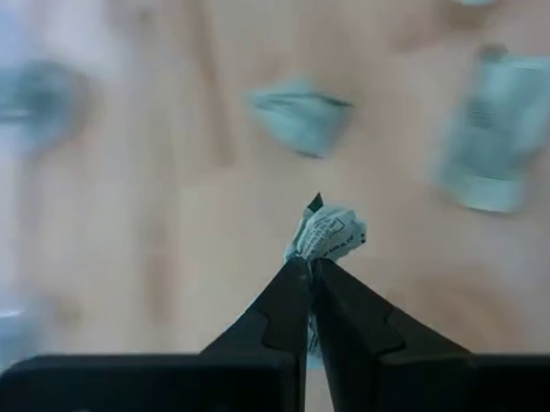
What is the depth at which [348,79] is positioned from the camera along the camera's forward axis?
0.18 meters

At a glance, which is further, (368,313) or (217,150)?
(217,150)

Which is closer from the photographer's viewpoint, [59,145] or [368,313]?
[368,313]

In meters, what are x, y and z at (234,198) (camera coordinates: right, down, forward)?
(-0.020, -0.004, 0.190)

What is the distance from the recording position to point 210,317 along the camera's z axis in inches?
6.98

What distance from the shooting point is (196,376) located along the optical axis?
3.5 cm

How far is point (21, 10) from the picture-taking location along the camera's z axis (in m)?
0.38

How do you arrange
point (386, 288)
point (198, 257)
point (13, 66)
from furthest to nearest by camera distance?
point (13, 66)
point (198, 257)
point (386, 288)

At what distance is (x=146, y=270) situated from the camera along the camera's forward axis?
204 mm

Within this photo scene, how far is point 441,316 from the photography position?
5.22 inches

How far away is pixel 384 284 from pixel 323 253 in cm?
4.3

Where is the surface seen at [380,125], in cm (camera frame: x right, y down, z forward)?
(4.5, -3.5, 16.3)

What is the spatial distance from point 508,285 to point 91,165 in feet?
0.80

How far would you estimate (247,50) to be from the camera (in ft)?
0.70

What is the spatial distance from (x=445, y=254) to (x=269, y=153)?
0.09 metres

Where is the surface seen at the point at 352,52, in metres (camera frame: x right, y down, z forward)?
(0.037, -0.073, 0.181)

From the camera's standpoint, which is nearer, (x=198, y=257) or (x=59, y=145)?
(x=198, y=257)

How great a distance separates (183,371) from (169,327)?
164 mm

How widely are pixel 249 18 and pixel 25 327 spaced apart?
0.23 m

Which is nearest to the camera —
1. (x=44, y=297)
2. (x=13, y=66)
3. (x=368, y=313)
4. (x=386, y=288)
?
(x=368, y=313)

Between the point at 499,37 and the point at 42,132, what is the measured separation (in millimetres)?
301

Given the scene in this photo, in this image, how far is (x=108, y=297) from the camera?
212 millimetres

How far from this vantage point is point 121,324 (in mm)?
202
